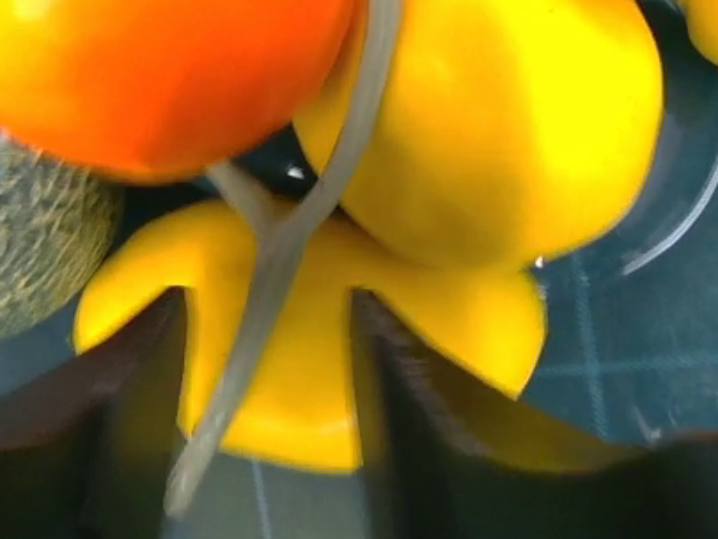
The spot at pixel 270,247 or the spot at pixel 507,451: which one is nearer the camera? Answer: spot at pixel 507,451
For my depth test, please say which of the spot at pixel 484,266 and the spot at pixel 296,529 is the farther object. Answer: spot at pixel 296,529
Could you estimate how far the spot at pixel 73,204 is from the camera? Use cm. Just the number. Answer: 14.7
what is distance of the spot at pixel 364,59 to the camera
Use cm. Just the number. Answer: 12.3
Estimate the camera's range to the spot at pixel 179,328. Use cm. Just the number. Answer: 12.7
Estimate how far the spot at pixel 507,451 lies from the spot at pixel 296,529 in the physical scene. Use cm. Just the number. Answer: 17.3
